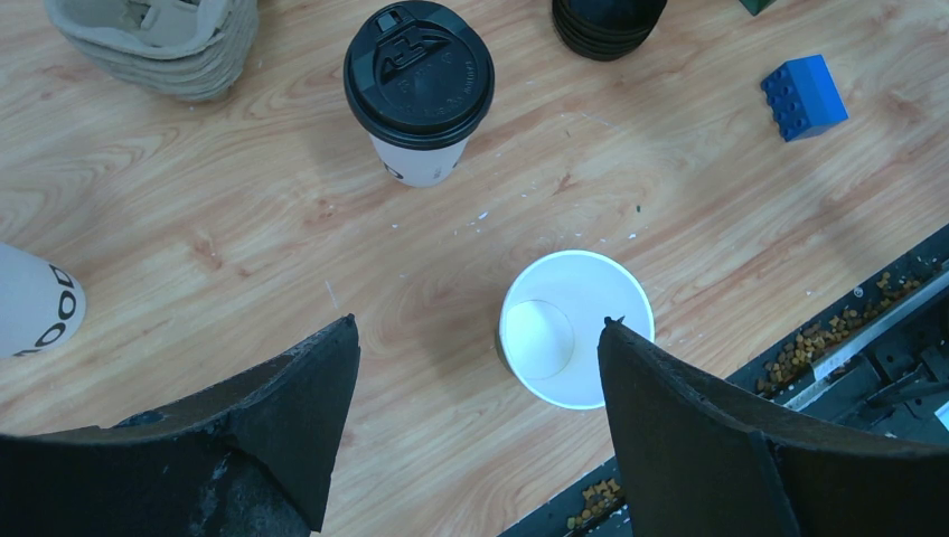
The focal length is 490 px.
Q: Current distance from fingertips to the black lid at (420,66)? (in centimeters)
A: Approximately 19cm.
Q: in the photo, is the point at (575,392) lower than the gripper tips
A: Yes.
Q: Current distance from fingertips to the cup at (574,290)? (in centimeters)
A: Approximately 19cm.
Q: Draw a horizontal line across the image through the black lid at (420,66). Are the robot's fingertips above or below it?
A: Below.
